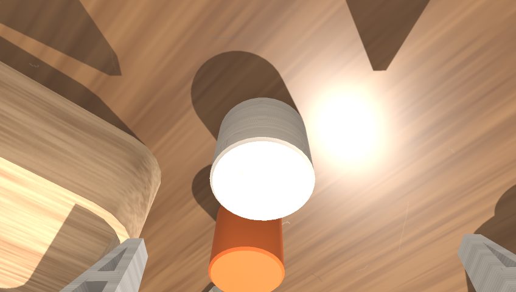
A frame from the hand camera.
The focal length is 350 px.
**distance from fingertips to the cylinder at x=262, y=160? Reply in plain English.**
Straight-line range from the fingertips to the cylinder at x=262, y=160: 33 mm.

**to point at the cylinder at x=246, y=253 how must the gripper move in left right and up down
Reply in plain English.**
Relative to where the gripper currently aims, the cylinder at x=246, y=253 lies 18 mm left and 33 mm down.

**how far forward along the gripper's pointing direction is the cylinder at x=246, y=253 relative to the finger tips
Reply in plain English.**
The remaining forward travel before the fingers are even with the cylinder at x=246, y=253 is 27 mm.

